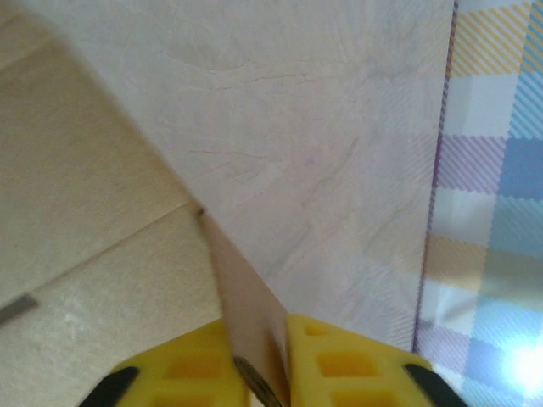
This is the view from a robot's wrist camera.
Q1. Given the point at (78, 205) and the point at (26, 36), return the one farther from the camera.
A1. The farther one is the point at (78, 205).

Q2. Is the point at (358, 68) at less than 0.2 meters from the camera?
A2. No

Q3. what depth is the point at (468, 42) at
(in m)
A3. 0.487 meters from the camera.

